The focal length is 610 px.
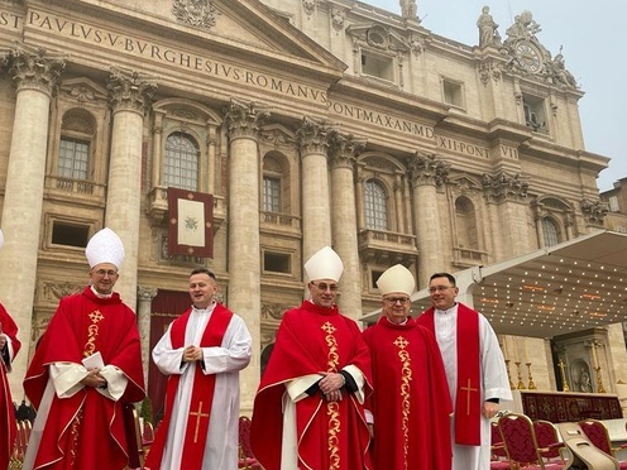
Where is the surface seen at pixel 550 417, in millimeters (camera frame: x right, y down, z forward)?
(6562, 5085, 17169)

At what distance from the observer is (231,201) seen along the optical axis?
2052 centimetres

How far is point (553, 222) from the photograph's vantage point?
99.0ft

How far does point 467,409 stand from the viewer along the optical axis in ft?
16.6

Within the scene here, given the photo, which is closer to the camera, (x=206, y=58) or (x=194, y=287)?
(x=194, y=287)

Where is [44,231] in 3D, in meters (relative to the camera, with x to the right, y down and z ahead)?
(-8.09, -0.10, 17.77)

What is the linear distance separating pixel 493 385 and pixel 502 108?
2726 centimetres

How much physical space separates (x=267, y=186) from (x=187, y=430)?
1886 centimetres

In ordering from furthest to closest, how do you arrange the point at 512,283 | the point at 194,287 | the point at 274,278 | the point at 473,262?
1. the point at 473,262
2. the point at 274,278
3. the point at 512,283
4. the point at 194,287

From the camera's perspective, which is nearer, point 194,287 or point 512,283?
point 194,287

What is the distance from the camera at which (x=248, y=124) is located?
21.3 m

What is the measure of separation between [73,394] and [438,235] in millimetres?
21306

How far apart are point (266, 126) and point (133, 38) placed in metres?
5.49

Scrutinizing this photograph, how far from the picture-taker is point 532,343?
2628cm

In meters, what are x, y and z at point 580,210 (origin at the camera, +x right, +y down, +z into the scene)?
(12.97, -1.17, 30.60)

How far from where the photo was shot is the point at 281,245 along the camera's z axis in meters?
21.8

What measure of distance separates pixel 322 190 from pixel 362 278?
12.5ft

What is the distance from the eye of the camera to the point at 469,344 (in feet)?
17.3

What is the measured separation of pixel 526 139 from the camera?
29.0 metres

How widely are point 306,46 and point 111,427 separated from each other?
67.0ft

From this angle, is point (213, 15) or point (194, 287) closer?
point (194, 287)

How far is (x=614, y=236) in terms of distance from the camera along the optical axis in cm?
1506

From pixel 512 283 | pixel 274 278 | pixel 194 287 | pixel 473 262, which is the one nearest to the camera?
pixel 194 287
